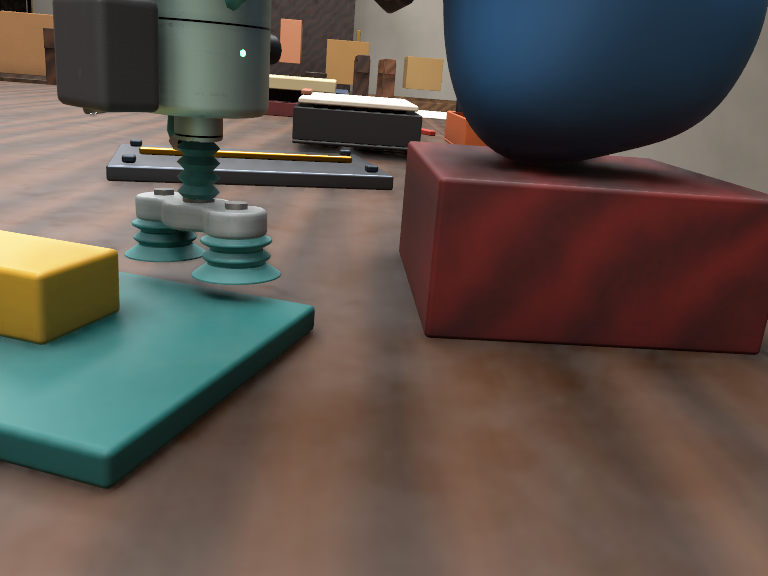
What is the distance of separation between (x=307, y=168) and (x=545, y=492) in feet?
1.496

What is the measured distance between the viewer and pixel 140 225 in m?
0.290

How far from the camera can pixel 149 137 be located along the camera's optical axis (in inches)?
32.49

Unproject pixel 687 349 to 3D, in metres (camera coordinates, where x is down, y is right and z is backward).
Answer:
(0.023, 0.115, -0.276)

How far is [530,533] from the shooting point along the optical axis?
158mm

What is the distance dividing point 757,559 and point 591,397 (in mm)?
79

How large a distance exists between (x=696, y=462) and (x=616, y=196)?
0.101m

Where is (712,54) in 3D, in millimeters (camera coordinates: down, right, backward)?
(-83, 117, -259)

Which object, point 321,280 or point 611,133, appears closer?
point 611,133

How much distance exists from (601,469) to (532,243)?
9.6 cm

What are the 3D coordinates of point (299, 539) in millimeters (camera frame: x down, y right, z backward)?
(52, -17, -150)

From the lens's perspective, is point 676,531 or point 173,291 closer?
point 676,531

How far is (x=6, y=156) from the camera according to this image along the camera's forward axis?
61.1 cm

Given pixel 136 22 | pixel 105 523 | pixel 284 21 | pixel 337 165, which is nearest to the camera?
pixel 105 523

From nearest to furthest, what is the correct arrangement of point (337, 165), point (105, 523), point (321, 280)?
point (105, 523) → point (321, 280) → point (337, 165)

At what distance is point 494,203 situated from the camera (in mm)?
255

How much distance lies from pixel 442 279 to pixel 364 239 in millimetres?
160

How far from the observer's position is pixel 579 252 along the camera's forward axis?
0.262 meters

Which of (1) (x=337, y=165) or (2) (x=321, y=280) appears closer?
(2) (x=321, y=280)

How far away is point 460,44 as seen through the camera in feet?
0.916

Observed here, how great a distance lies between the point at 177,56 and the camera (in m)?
0.243

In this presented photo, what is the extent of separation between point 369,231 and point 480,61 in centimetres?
18.2

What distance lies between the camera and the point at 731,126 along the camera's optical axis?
14.281 feet
